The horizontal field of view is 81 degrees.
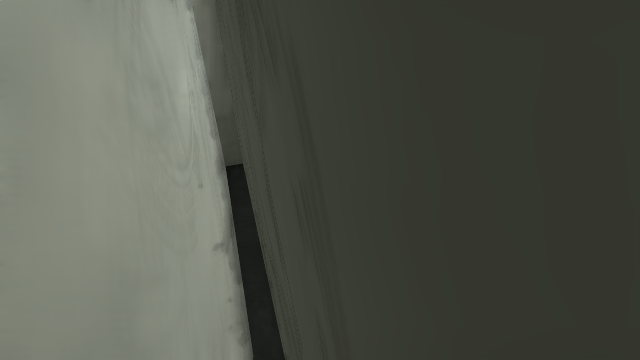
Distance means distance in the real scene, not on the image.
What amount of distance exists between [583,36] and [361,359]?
0.272 m

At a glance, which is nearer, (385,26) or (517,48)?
(517,48)

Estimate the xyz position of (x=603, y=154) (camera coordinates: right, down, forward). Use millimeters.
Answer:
(52, -5, 69)

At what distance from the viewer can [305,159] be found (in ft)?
1.187

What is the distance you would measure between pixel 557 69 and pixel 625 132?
0.018 metres

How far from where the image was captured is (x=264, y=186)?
1041 mm

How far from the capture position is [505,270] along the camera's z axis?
10.2cm

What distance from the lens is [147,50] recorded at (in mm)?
554

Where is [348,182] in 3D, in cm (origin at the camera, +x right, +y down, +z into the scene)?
(1.8, 0.2, 23.4)

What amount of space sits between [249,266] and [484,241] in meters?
2.518

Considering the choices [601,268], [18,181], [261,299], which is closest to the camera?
[601,268]

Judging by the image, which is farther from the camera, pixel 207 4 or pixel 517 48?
pixel 207 4

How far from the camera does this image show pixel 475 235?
0.113 meters

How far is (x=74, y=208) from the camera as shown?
0.718 feet

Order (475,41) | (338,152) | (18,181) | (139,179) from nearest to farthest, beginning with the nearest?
1. (475,41)
2. (18,181)
3. (338,152)
4. (139,179)

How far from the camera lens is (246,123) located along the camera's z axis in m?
1.393

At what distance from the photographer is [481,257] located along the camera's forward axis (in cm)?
11.2

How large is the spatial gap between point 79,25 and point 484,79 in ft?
1.004

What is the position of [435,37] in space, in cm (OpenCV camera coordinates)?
(3.5, -4.3, 11.4)

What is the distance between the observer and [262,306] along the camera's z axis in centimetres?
226.1

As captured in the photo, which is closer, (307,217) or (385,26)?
(385,26)

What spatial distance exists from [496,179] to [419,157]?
0.041 metres
